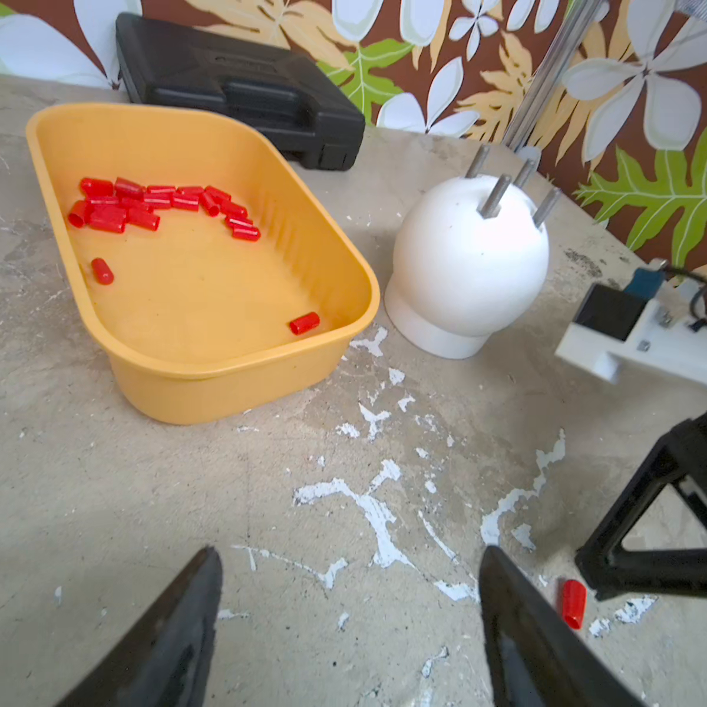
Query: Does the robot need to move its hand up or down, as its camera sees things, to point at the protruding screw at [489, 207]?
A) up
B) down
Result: A) up
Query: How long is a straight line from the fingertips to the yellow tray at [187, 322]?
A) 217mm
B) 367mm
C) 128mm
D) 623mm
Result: A) 217mm
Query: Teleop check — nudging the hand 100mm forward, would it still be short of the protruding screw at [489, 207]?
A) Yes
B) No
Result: A) Yes
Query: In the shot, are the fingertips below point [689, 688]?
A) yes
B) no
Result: B) no
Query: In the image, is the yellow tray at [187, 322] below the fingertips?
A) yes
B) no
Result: B) no
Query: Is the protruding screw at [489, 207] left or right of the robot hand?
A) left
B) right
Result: B) right
